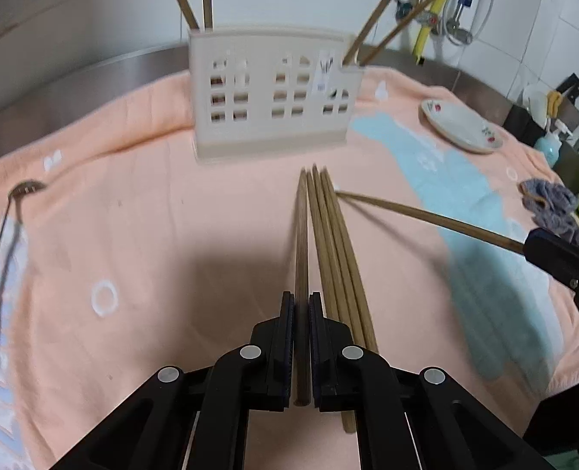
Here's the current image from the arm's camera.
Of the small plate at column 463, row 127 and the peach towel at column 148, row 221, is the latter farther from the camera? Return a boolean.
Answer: false
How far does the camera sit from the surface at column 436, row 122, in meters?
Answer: 0.389 m
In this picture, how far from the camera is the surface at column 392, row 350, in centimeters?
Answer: 16.3 cm
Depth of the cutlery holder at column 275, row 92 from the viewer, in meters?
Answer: 0.234 m
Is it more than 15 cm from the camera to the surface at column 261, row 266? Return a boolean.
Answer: true
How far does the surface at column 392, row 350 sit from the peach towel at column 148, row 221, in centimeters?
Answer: 22.0 cm
